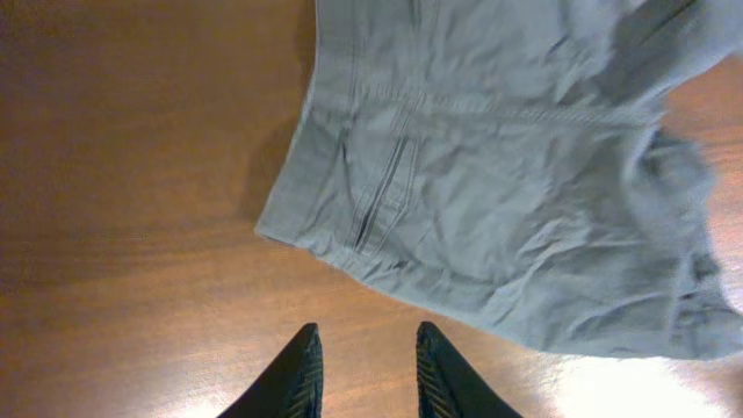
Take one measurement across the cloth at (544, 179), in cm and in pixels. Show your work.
True span ≈ 41.3 cm
Endpoints: (278, 179), (712, 179)
Apparent span = 712 - 278 = 434 px
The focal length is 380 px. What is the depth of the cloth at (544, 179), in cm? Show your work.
Depth = focal length * true span / apparent span = 380 * 41.3 / 434 = 36.2 cm
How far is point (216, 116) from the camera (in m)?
0.387
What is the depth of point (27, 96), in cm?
38.3
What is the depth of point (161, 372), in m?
0.390
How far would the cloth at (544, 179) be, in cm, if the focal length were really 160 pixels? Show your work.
Depth = focal length * true span / apparent span = 160 * 41.3 / 434 = 15.2 cm
